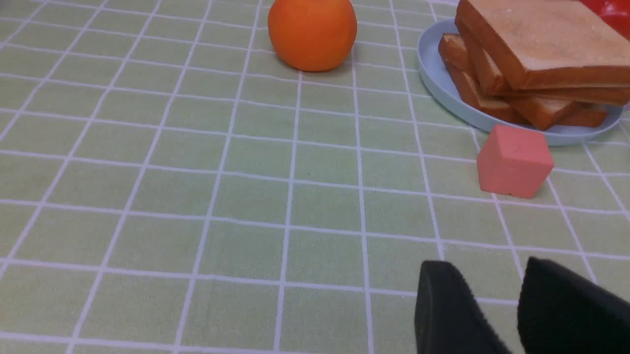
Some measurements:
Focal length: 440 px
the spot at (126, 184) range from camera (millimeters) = 272
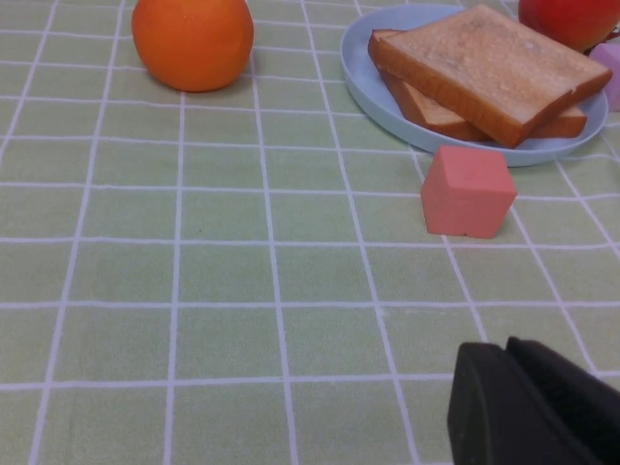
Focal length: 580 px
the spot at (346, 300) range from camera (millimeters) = 275
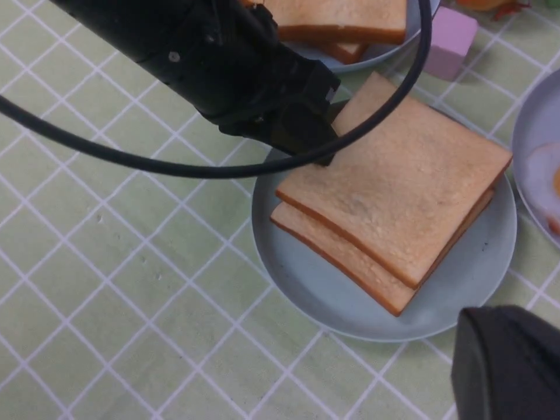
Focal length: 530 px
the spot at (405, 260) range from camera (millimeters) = 341
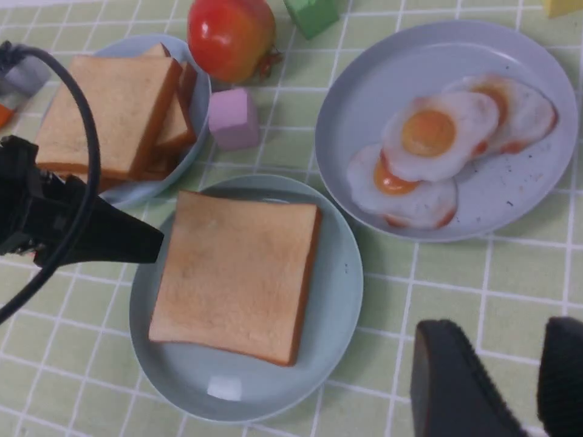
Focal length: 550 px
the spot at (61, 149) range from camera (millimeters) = 475
